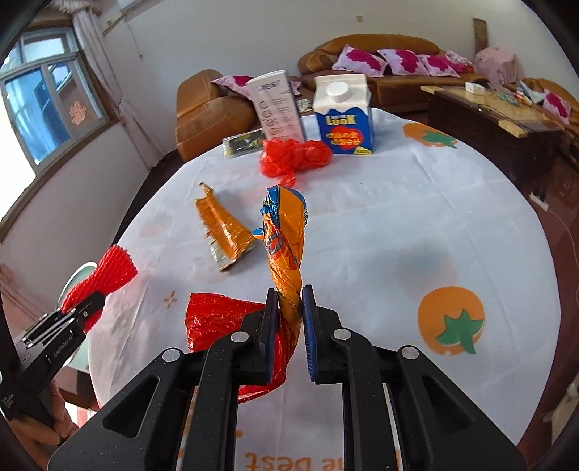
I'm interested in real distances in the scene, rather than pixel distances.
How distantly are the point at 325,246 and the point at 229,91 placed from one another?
1479mm

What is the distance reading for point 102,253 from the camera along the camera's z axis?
123.9 centimetres

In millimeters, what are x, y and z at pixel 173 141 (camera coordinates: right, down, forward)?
(-1352, -1149, 2244)

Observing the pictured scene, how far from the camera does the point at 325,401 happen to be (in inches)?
4.34

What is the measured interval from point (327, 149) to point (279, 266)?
0.667ft

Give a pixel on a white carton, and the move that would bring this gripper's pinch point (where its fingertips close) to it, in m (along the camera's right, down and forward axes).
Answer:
[280, 105], offset (-0.008, -0.212, 0.131)

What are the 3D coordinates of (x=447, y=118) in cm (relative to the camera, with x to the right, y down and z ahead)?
(101.4, -75.1, 97.9)

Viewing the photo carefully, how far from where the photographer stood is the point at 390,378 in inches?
2.35

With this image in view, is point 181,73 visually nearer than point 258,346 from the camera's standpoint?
No

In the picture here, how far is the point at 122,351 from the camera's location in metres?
0.159

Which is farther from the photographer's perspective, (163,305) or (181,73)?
(181,73)

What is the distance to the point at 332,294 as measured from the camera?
162 mm

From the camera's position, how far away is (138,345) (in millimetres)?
164

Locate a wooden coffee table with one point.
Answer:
(489, 116)

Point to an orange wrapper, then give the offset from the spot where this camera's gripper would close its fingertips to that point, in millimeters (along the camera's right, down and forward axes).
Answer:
[224, 232], offset (-64, -42, 94)

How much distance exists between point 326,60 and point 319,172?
88.83 inches

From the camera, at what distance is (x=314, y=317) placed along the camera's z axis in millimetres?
86

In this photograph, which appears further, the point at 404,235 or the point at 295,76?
the point at 295,76

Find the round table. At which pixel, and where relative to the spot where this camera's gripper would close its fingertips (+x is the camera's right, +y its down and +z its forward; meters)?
(398,217), offset (0.104, -0.055, 0.061)

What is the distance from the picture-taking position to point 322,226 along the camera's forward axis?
210 mm

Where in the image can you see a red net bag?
(293,156)

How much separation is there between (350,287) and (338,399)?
83 mm

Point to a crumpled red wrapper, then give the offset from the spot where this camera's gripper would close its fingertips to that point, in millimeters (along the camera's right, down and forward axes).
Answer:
(217, 319), offset (-38, 7, -19)
